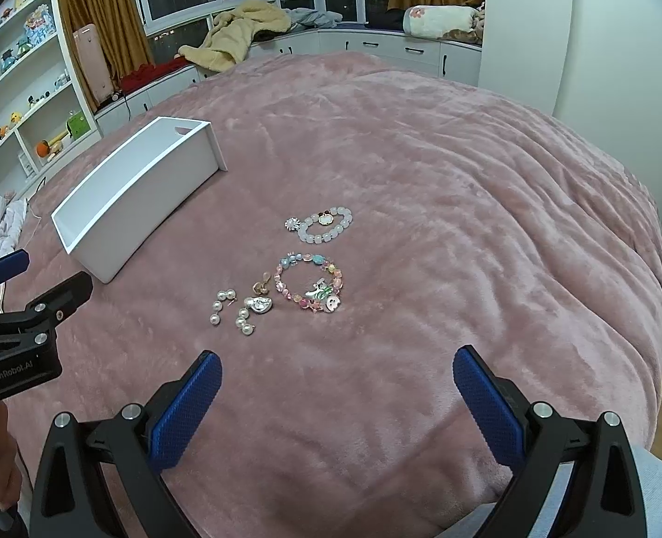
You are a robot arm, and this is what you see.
<question>Is the distance from the camera to point <464, 463> greater than the distance to point <204, 109>? True or false?</question>
<answer>false</answer>
<question>What's the depth to point <483, 283>? Tell me briefly.</question>
<answer>In this image, the depth of point <483, 283> is roughly 26.8 cm.</answer>
<question>Please give distance of point <313, 79> from point <447, 217>. Tell me briefly.</question>
<answer>Point <313, 79> and point <447, 217> are 61.5 cm apart.</answer>
<question>which one closer to camera, point <536, 111> or point <150, 189>? Tell me briefly.</question>
<answer>Between point <536, 111> and point <150, 189>, the one closer to the camera is point <150, 189>.</answer>
<question>Point <447, 217> nearer to the lens than point <313, 79>? True or false?</question>
<answer>true</answer>
